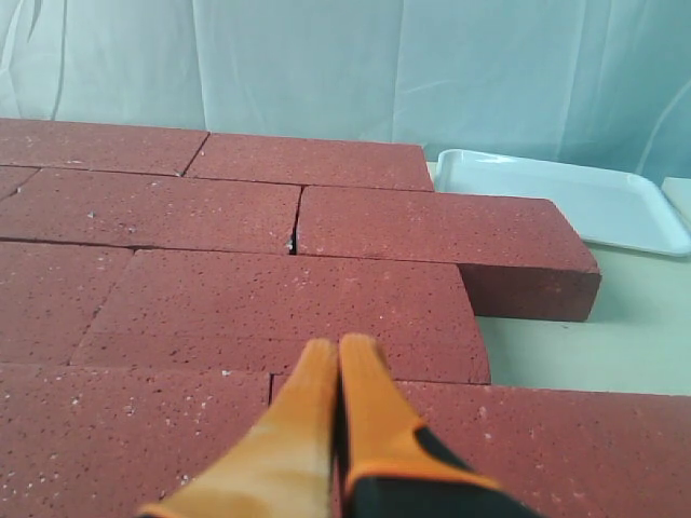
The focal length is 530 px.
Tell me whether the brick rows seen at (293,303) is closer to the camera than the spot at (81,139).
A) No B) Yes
B)
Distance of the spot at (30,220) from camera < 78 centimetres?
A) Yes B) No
A)
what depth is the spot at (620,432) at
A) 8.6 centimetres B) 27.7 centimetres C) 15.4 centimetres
B)
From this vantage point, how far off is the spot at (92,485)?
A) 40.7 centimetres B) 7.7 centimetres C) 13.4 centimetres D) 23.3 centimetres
D)
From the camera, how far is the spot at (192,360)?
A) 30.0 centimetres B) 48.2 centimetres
A)
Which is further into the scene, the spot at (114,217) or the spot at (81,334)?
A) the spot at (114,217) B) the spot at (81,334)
A)
